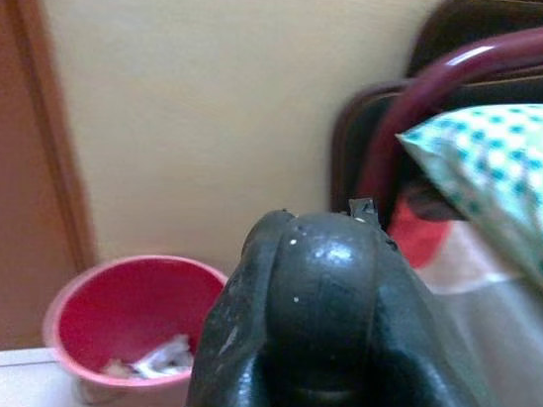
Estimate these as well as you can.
[request] What is the distance between the camera and the surface at (283,378)?
Options: 121 millimetres | 58 millimetres | 252 millimetres
[reply] 58 millimetres
[request] What's the 3D distance the surface at (91,8) to the surface at (175,58)?
Options: 71 millimetres | 332 millimetres | 198 millimetres | 119 millimetres
[reply] 119 millimetres
[request] Based on this photo, what's the distance between the surface at (369,205) and the surface at (482,50)?
Options: 787 millimetres | 217 millimetres | 512 millimetres | 333 millimetres
[reply] 512 millimetres
[request] For this image, determine the depth of the surface at (256,150).
Options: 1431 millimetres | 6775 millimetres | 658 millimetres | 3114 millimetres
[reply] 658 millimetres
